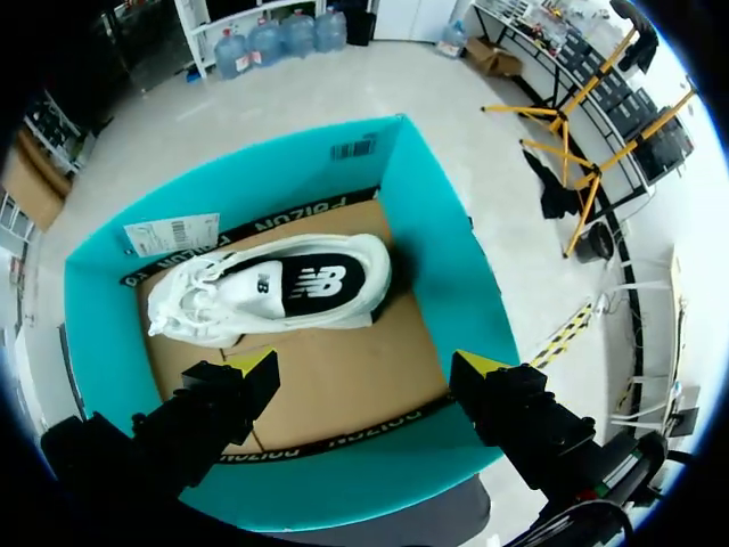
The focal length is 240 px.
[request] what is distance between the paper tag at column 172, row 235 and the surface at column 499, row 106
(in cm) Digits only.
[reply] 240.3
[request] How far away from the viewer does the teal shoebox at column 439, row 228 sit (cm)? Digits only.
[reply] 19.0
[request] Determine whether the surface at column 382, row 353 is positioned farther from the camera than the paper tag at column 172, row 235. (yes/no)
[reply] Yes.
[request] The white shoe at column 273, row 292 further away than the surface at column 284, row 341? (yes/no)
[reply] No.
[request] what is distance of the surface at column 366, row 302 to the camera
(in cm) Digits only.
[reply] 18.6
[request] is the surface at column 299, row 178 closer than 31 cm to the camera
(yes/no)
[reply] Yes.
